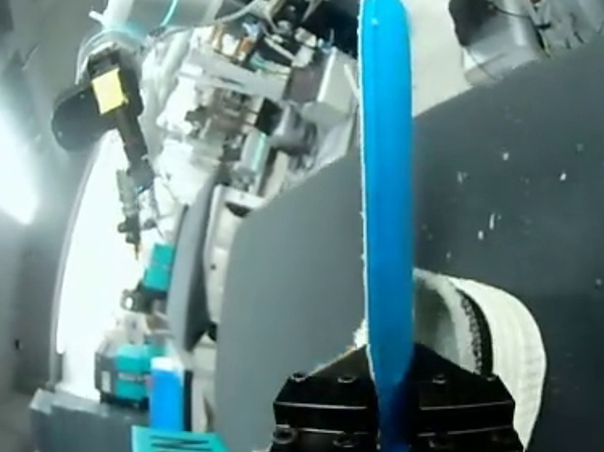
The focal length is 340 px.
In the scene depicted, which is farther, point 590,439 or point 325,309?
point 325,309

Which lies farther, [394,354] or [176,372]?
[176,372]

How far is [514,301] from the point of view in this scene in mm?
123

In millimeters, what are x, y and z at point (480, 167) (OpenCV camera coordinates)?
(99, -34, 172)

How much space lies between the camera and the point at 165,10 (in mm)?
387

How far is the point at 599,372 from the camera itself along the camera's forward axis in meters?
0.085

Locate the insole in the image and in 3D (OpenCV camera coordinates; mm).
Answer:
(388, 150), at (18, -16, 70)

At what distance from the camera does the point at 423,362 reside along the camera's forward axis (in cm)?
8.9

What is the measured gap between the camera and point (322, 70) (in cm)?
184.4

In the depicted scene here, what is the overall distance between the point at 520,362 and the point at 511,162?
105mm

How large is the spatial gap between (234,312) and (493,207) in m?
0.456

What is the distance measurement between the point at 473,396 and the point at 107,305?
551.4 cm

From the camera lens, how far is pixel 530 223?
13.4 cm

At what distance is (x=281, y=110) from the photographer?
2.293 metres

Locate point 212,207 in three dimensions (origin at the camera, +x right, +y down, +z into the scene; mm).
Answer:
(-335, -66, 1236)

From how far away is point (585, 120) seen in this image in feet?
0.376

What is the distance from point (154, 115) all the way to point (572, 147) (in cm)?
140.0

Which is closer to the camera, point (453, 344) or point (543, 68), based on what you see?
point (453, 344)
